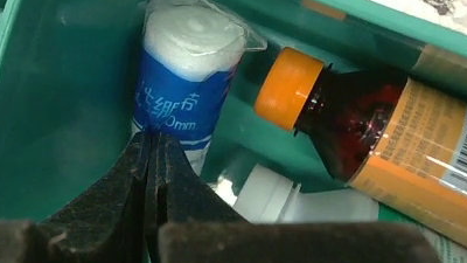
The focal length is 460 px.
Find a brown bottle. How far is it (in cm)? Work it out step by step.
Pixel: (459, 170)
Endpoints: (389, 205), (445, 93)
Size in pixels = √((445 − 389)² + (205 − 93)²) = 125 px
Real size ≈ 4.0 cm
Distance from the camera = focal length × real size ÷ size in pixels = 460 × 4.0 ÷ 125 = 14.7 cm
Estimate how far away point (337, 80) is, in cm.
15.7
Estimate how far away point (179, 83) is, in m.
0.134
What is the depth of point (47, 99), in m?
0.112
